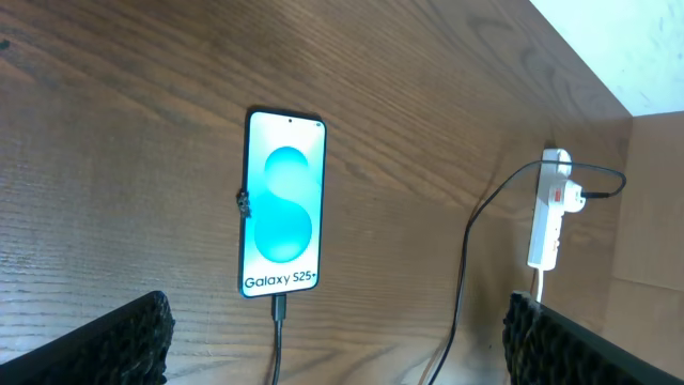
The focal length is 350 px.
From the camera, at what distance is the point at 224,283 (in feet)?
0.937

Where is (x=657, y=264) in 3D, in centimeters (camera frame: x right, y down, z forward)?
(73.8, 16.9, 81.0)

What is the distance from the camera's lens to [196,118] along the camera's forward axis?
0.265 meters

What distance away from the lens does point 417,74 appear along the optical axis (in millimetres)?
405

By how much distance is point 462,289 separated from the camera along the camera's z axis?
48.0 cm

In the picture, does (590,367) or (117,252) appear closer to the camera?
(590,367)

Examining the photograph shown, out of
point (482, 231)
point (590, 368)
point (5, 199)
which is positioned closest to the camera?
point (590, 368)

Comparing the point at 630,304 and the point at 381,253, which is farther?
the point at 630,304

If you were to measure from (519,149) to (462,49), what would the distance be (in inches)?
7.86

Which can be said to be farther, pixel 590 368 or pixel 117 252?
pixel 117 252

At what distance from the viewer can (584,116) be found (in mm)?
695

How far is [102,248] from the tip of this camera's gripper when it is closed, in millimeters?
215

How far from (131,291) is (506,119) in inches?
20.32

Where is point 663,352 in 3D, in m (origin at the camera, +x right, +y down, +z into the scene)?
(0.724, 0.363, 0.783)

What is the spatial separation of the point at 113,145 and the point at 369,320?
0.956 ft

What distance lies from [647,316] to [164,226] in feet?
3.440

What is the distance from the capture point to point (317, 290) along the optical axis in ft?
1.114

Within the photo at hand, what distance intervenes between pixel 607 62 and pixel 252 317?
0.796 metres

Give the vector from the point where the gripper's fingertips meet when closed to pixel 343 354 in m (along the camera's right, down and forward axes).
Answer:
(0.000, 0.136, 0.268)

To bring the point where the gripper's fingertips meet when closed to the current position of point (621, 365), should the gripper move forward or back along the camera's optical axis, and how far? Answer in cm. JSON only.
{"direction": "back", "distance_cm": 3.4}

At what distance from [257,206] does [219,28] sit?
0.144 m

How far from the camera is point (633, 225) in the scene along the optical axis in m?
0.854

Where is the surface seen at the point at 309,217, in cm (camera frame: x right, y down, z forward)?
(-3.2, 2.3, 31.8)

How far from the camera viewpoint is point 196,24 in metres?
0.261

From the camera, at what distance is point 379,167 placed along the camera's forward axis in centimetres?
37.8

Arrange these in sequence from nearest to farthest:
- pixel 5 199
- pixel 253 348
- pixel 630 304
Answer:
pixel 5 199 → pixel 253 348 → pixel 630 304

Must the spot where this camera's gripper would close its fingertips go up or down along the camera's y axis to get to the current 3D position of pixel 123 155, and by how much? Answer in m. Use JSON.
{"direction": "up", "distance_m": 0.059}
